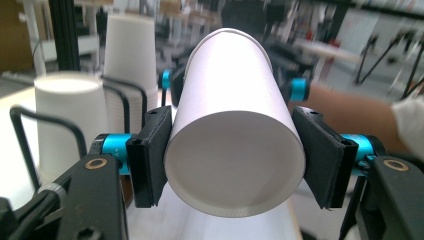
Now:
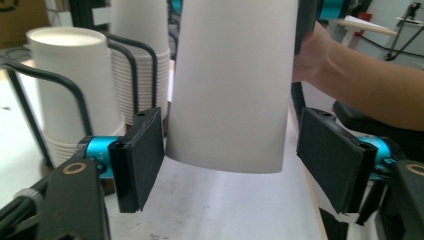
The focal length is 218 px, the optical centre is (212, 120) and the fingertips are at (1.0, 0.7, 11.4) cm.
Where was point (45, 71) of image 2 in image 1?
[50, 116]
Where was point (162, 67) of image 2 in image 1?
[151, 104]
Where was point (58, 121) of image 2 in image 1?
[55, 159]
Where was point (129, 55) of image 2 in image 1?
[122, 94]
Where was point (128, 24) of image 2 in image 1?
[121, 66]
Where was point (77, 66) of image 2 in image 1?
[76, 109]
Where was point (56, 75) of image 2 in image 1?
[60, 119]
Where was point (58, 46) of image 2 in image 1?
[61, 93]
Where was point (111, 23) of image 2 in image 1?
[105, 65]
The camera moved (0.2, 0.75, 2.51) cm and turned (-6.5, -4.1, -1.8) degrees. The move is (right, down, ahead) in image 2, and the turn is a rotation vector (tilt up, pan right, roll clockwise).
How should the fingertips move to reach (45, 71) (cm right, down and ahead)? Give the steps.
In image 1: (50, 116)
Lens distortion: small
With the camera's turn undone = (50, 116) rotated by (6.5, 4.1, 1.8) degrees = (72, 87)
Shift in x = 72 - 45 = 27 px
Pixels from centre = 72 - 212 = -140 px
Depth = (focal length × move right - pixels from centre × move ahead) / shift = (218 × 0.2 - (-140) × 2.51) / 27 = (43.6 - (-351.4)) / 27 = 395 / 27 = 14.6 cm
Right of the camera = (x - centre x) × depth / focal length = (45 - 212) × 14.6 / 218 = -11.2 cm
Down from the camera = (y - centre y) × depth / focal length = (71 - 120) × 14.6 / 218 = -3.3 cm
From the fingertips = (right, down, depth) - fingertips = (-11.2, -3.3, 14.6) - (1.0, 0.7, 11.4) = (-12.2, -4.0, 3.2) cm
Between the fingers? no
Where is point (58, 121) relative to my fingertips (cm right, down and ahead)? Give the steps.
In image 1: (55, 159)
Lens distortion: small
With the camera's turn undone = (55, 159) rotated by (6.5, 4.1, 1.8) degrees = (79, 128)
Shift in x = 79 - 58 = 21 px
Pixels from centre = 79 - 212 = -133 px
Depth = (focal length × move right - pixels from centre × move ahead) / shift = (218 × 0.2 - (-133) × 2.51) / 21 = (43.6 - (-333.83)) / 21 = 377.43 / 21 = 18.0 cm
Right of the camera = (x - centre x) × depth / focal length = (58 - 212) × 18.0 / 218 = -12.7 cm
Down from the camera = (y - centre y) × depth / focal length = (121 - 120) × 18.0 / 218 = 0.1 cm
From the fingertips = (right, down, depth) - fingertips = (-12.7, 0.1, 18.0) - (1.0, 0.7, 11.4) = (-13.7, -0.6, 6.6) cm
Between the fingers? no
